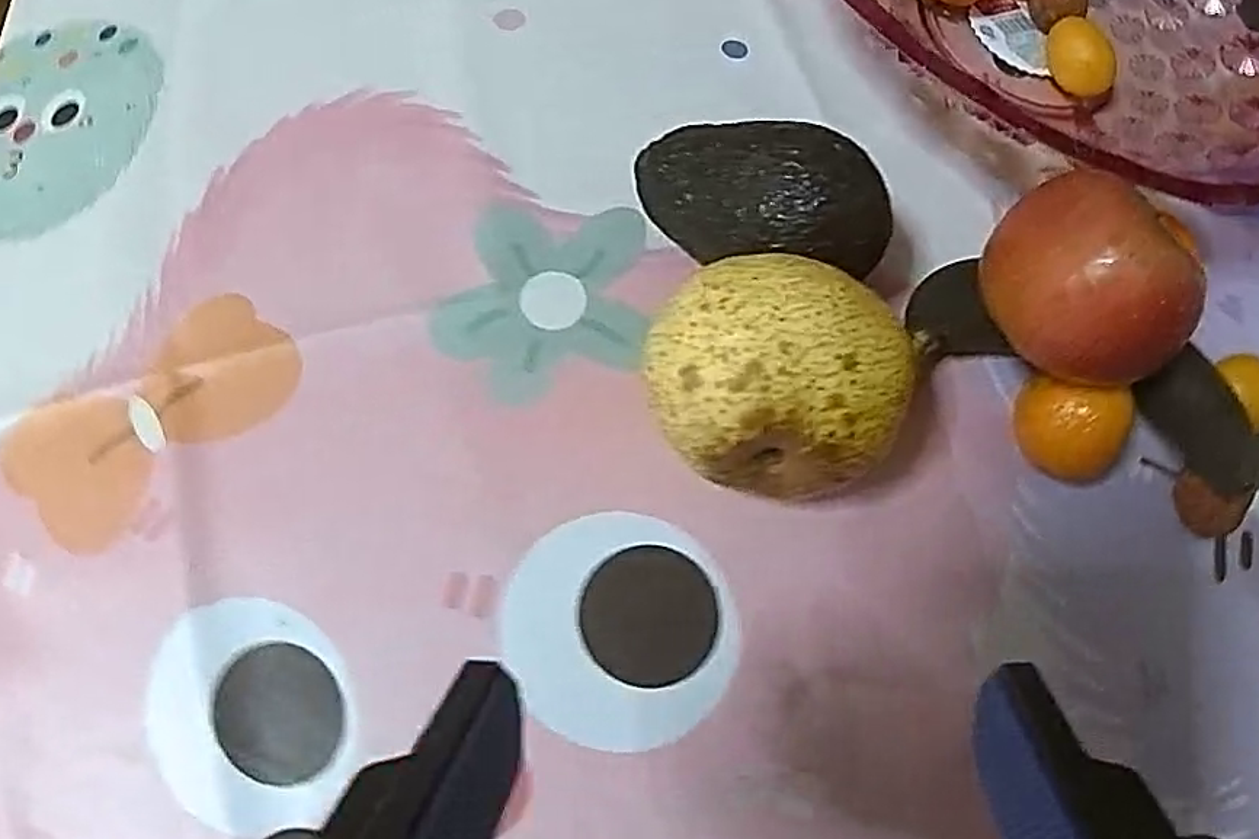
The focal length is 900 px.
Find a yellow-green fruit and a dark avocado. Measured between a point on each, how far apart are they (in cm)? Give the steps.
Yellow-green fruit: pixel (779, 371), depth ≈ 21.7 cm
Dark avocado: pixel (746, 188), depth ≈ 25.2 cm
Offset across the image ≈ 5.8 cm
Depth offset = 25.2 - 21.7 = 3.5 cm
Total distance = √(offset across the image² + depth offset²) = √(5.8² + 3.5²) = 6.8 cm
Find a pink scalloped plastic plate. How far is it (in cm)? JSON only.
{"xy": [1223, 83], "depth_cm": 35.1}
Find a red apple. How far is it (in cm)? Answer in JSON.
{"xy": [1086, 279], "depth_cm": 22.6}
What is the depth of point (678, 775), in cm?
24.0
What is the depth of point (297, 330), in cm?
25.8
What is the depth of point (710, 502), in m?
0.268
